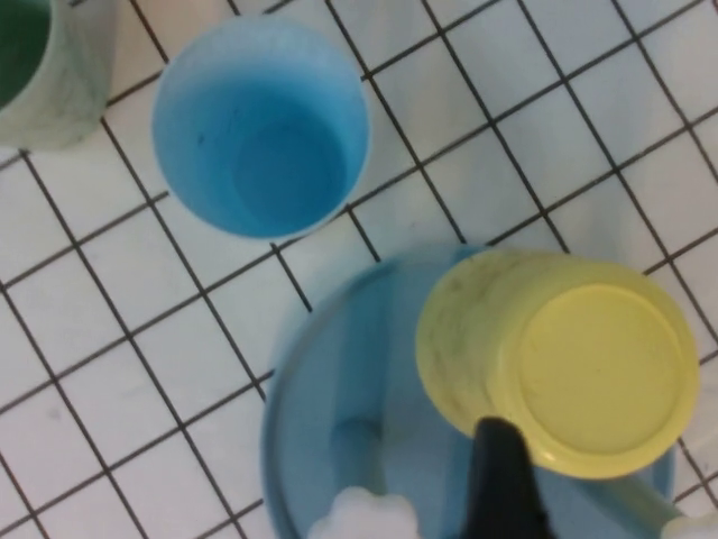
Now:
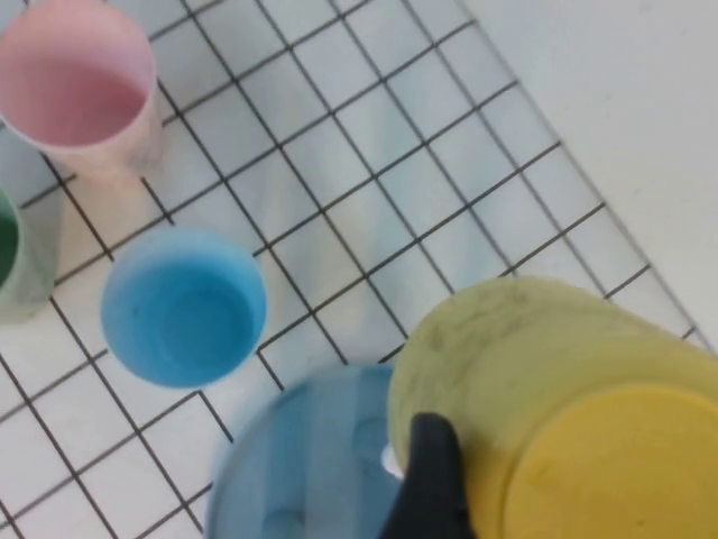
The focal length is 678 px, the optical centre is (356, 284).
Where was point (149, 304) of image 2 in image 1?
[220, 135]
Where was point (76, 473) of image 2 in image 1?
[131, 333]
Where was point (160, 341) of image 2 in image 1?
[232, 186]
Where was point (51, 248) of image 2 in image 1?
[104, 60]
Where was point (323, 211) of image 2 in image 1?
[443, 33]
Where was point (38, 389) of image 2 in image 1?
[88, 231]
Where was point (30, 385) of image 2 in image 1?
[79, 226]
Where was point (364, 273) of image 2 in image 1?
[490, 119]
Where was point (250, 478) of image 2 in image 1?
[331, 360]
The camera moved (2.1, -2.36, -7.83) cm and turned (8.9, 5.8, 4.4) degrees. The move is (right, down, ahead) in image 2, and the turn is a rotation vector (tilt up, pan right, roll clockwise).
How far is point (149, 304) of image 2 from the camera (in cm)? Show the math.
In image 1: (220, 135)
Lens distortion: small
Corrected for the turn = (220, 135) rotated by (-8.9, -5.8, -4.4) degrees = (143, 254)
Shift in y = 254 − 304 = -50 px
Pixels from centre = 254 − 284 = -30 px
Depth = (focal length × move down − pixels from centre × move ahead) / shift = (678 × (-2.36) − (-30) × (-7.83)) / (-50) = (-1600.08 − 234.9) / (-50) = -1834.98 / (-50) = 36.7 cm
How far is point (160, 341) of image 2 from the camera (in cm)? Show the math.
In image 1: (232, 186)
Lens distortion: small
Corrected for the turn = (232, 186) rotated by (-8.9, -5.8, -4.4) degrees = (158, 303)
Shift in y = 303 − 341 = -38 px
Pixels from centre = 303 − 284 = 19 px
Depth = (focal length × move down − pixels from centre × move ahead) / shift = (678 × (-2.36) − 19 × (-7.83)) / (-38) = (-1600.08 − (-148.77)) / (-38) = -1451.31 / (-38) = 38.2 cm
